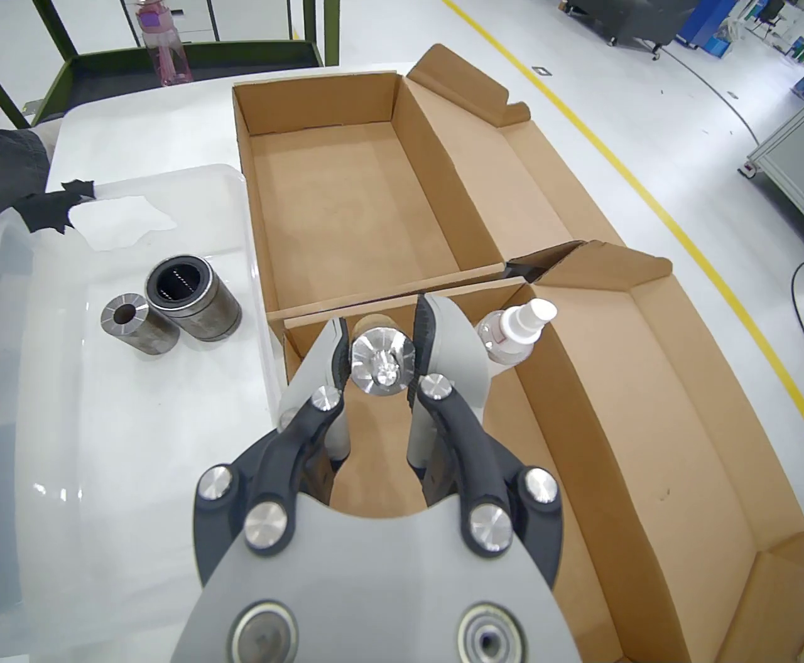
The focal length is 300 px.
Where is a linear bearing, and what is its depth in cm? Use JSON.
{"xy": [194, 306], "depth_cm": 22.5}
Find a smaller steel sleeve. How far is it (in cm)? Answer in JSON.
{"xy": [138, 326], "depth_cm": 23.1}
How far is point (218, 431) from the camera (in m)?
0.252
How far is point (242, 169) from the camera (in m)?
0.286
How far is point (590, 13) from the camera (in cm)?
244.9
